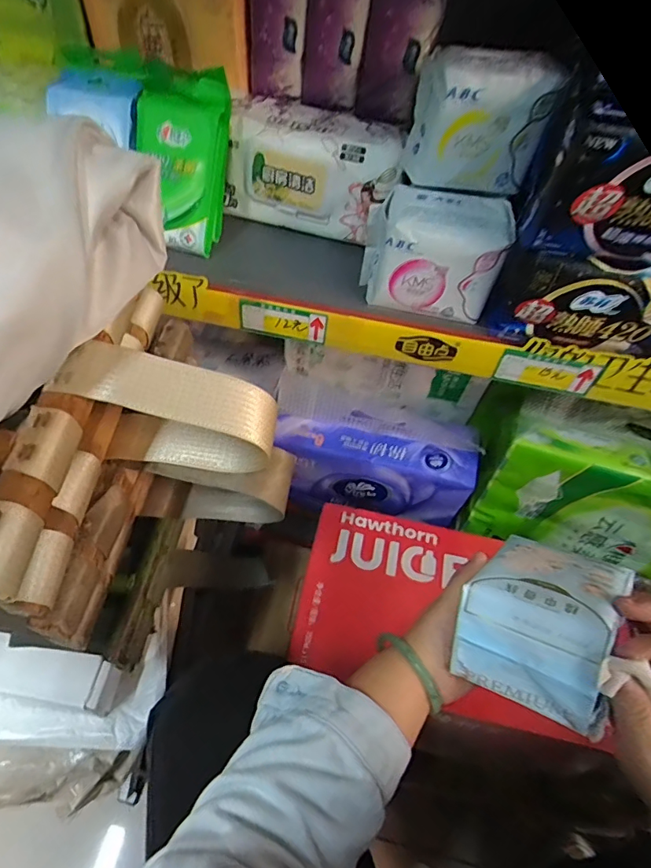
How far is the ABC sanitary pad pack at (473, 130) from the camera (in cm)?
40.5
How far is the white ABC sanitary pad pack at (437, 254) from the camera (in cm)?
44.7
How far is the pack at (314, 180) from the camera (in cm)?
51.0
